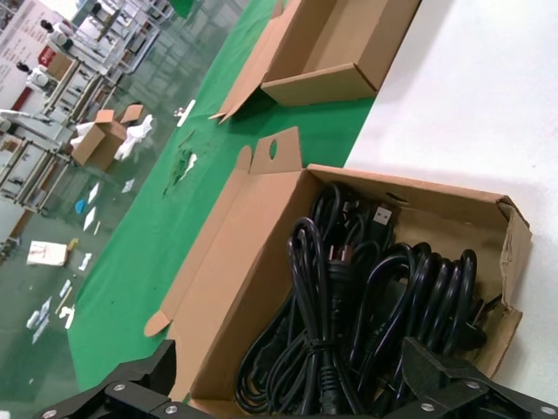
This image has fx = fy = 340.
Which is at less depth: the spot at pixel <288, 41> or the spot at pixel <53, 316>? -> spot at pixel <288, 41>
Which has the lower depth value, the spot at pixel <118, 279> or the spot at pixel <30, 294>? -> spot at pixel <118, 279>
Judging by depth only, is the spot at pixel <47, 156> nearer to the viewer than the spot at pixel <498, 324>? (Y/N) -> N
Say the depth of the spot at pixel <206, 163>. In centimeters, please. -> 62.9
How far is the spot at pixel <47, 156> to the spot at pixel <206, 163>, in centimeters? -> 725.4
